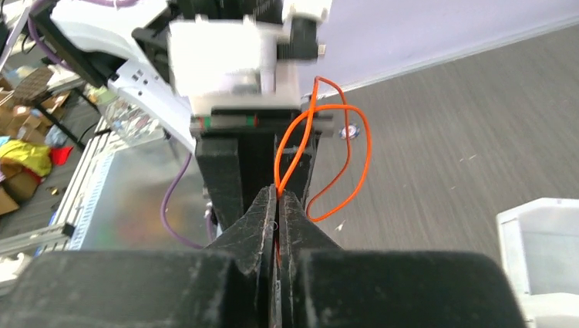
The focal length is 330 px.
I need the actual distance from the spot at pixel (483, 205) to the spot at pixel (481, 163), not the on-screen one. 0.078 m or so.
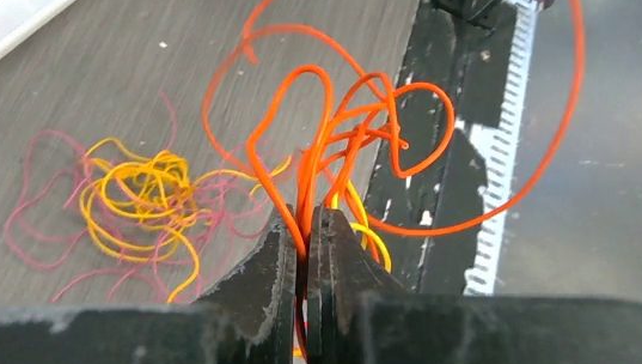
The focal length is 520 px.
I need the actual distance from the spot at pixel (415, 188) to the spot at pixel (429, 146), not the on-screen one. 0.042 m or so.
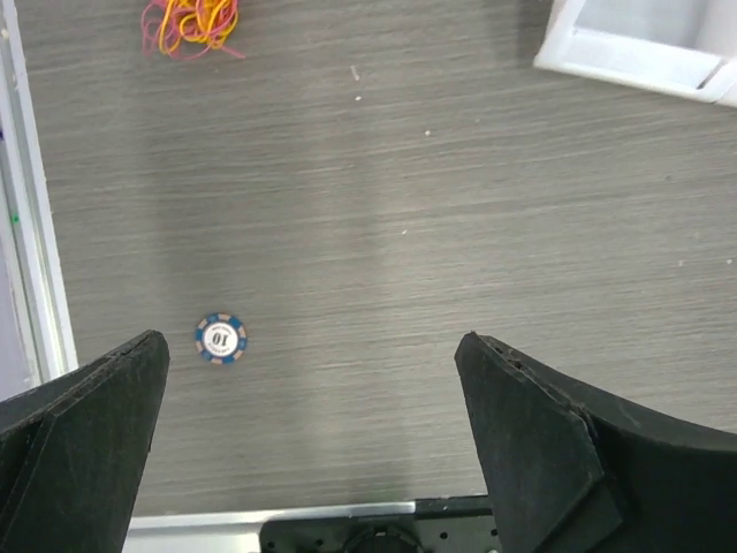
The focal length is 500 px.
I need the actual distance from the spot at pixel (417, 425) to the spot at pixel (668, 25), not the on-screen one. 0.337 m or so.
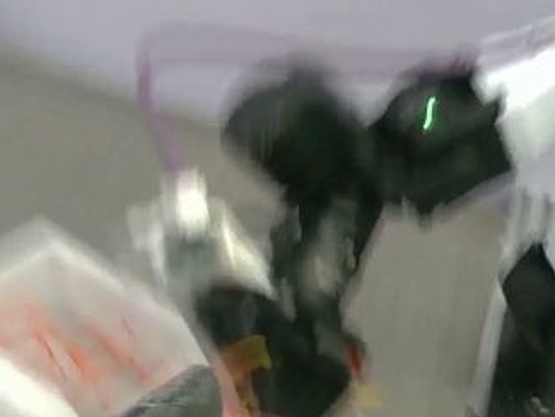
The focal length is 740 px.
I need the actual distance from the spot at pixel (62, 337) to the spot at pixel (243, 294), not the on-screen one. 0.295 m or so.
